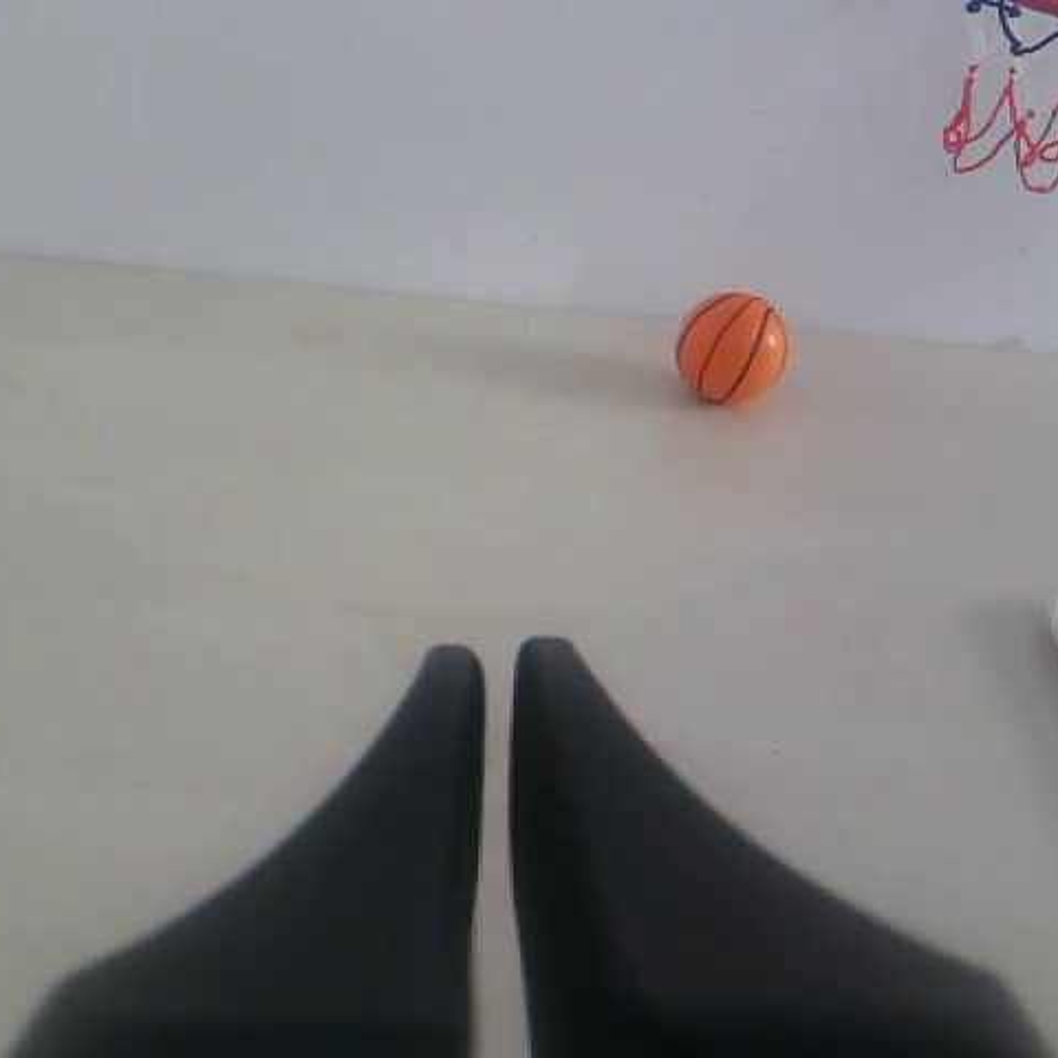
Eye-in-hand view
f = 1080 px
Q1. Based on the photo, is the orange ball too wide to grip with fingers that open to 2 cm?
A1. Yep

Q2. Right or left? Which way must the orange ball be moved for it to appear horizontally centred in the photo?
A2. Left

